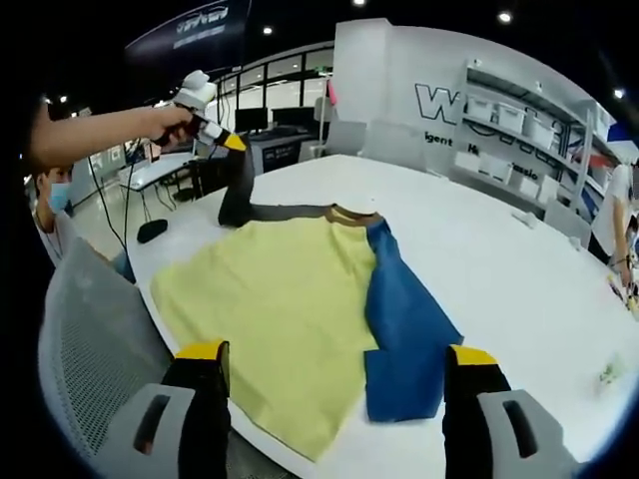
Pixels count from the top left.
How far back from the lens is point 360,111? Approximately 221 centimeters.
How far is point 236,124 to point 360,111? Estimated: 170 centimeters.
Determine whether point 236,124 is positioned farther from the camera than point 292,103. No
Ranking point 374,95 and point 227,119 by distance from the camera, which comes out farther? Point 227,119, I'd say.
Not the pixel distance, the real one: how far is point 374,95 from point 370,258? That's roughly 258 centimeters.
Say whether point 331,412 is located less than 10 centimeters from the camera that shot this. No
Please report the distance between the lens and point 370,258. Roughly 35 centimeters from the viewpoint.
